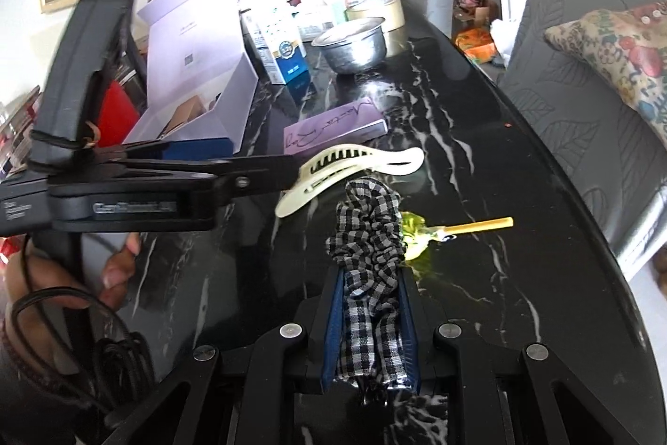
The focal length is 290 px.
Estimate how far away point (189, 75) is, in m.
0.407
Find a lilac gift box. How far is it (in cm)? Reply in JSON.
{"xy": [356, 122], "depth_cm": 24.2}
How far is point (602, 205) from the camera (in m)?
0.260
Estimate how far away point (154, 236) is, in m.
0.242
